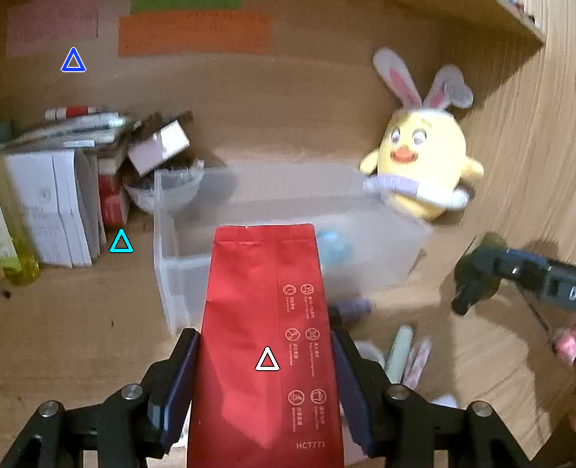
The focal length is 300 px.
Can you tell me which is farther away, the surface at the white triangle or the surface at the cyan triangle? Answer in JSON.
{"value": "surface at the cyan triangle"}
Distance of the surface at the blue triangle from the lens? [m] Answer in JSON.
{"value_m": 0.264}
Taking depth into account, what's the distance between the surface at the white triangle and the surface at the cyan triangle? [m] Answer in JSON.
{"value_m": 0.289}
